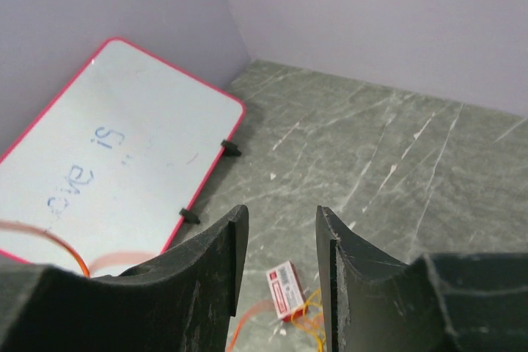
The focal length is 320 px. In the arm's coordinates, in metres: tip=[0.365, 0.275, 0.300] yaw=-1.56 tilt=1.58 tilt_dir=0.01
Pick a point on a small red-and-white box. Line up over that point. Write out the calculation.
Small red-and-white box: pixel (284, 286)
Going straight down, the gripper lands at: (371, 349)
Gap right in the image ≈ -0.099 m
Gap up in the image ≈ 0.079 m
Image right, in the arm's axes = (cos(yaw), sin(yaw)) = (cos(-1.56), sin(-1.56)) = (0.011, -1.000)
Image up, in the arm's axes = (-sin(yaw), cos(yaw)) = (1.000, 0.011)
Move = gap right × image right + gap up × image up = -0.099 × (0.011, -1.000) + 0.079 × (1.000, 0.011) = (0.078, 0.100) m
Goal = tip + move = (0.365, 0.275) + (0.078, 0.100) = (0.443, 0.375) m
Distance to move = √(0.078² + 0.100²) = 0.127 m
Lined up before moving (within 0.02 m)? 0.127 ≥ 0.02, so no
